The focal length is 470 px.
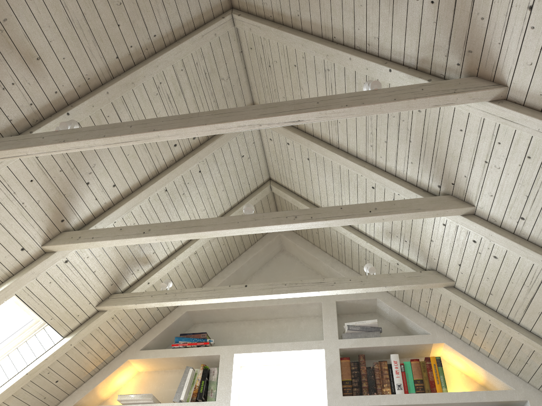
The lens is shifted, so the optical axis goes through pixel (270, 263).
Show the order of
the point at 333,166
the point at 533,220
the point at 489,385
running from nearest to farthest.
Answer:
the point at 533,220, the point at 333,166, the point at 489,385

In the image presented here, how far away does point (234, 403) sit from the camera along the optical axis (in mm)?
3009

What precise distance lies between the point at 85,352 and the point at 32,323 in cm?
37

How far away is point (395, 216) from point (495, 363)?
130 centimetres

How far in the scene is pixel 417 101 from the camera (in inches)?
65.0

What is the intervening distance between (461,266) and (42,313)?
2293mm

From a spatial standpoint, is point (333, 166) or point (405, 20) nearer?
point (405, 20)

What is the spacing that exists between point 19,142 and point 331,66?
1.39 meters

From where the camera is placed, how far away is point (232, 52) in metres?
2.54

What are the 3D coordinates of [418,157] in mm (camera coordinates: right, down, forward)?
(675, -485, 2133)

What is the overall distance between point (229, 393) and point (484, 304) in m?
1.60

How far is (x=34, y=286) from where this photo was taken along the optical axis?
2.47 m

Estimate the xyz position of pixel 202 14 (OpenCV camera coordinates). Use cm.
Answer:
(-34, -123, 230)

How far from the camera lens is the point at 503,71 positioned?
5.17 ft

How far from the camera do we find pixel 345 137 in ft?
7.94

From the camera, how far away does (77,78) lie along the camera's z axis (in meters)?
2.05

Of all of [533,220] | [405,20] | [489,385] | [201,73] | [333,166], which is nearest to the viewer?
[405,20]

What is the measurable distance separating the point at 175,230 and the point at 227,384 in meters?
1.18

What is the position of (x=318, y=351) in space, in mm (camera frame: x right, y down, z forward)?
(314, 580, 3051)

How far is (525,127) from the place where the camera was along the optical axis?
5.27 feet

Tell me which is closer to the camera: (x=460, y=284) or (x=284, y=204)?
(x=460, y=284)

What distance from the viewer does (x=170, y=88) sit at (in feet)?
7.85

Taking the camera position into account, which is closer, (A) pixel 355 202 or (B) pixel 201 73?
(B) pixel 201 73
